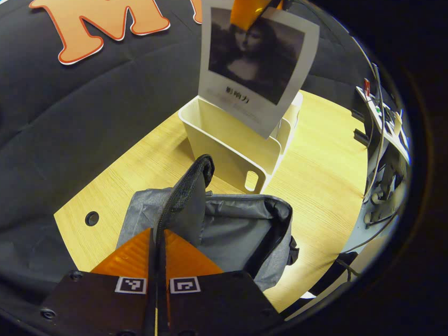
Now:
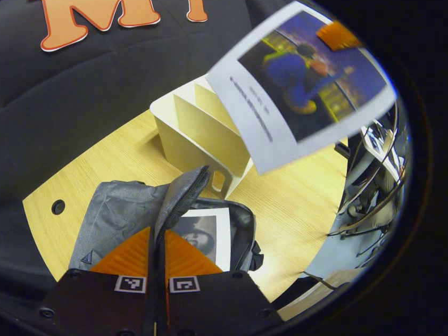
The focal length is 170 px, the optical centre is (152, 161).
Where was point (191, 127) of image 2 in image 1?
[218, 129]
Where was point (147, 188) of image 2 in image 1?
hidden
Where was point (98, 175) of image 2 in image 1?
[130, 185]
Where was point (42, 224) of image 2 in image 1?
[76, 236]
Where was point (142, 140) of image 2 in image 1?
[170, 147]
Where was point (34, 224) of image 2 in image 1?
[68, 236]
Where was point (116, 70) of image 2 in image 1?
[137, 79]
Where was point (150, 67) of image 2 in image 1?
[169, 74]
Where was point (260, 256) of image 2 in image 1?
[296, 250]
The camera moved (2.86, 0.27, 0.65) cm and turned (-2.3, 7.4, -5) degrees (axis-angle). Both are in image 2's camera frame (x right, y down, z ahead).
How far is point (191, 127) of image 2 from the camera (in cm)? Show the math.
Match in image 1: (218, 129)
Lens distortion: too large to triangulate
Estimated depth ≈ 44.3 cm
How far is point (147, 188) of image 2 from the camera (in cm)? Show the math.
Match in image 1: hidden, so can't triangulate
Estimated depth ≈ 42.4 cm
